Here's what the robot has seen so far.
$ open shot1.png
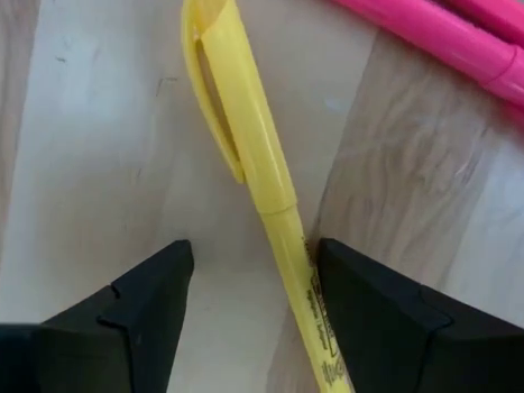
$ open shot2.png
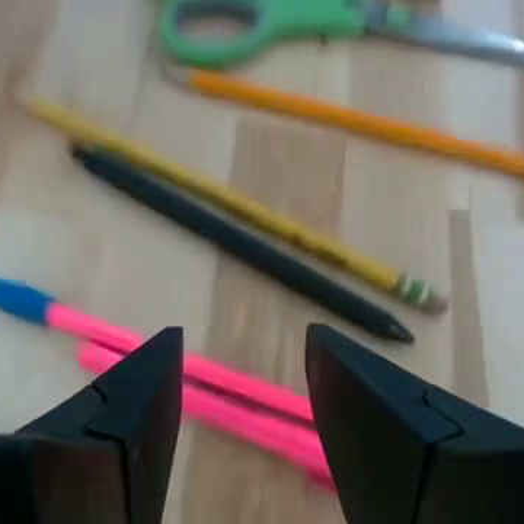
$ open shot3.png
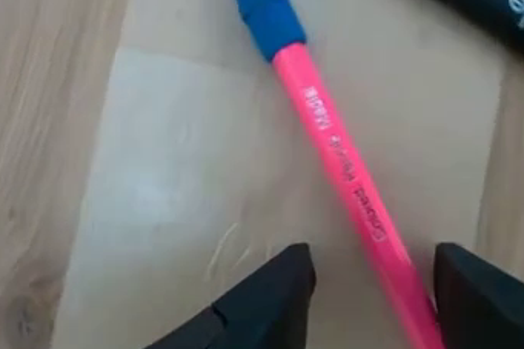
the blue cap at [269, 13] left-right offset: 0.8 inches to the left.
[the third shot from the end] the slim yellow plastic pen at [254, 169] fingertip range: 1.3 inches.
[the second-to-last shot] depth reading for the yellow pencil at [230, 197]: 7.2 inches.
